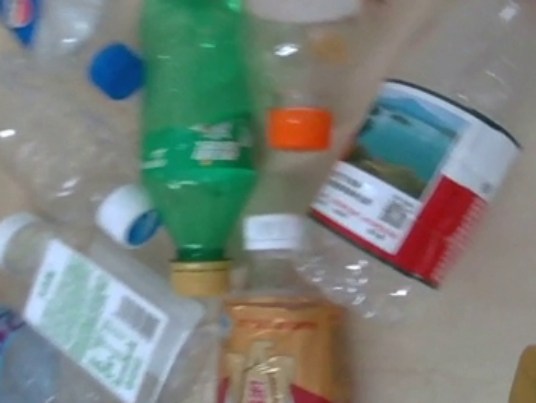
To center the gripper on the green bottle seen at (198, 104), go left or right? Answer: Left
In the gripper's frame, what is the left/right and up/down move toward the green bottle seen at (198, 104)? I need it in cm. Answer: Left 2.2 cm, then down 3.6 cm
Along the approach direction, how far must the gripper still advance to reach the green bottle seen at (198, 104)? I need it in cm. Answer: 20.5 cm
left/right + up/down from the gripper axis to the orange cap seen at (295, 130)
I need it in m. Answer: Right 0.024 m, then down 0.040 m
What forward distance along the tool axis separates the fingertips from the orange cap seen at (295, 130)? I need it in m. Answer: 0.182 m
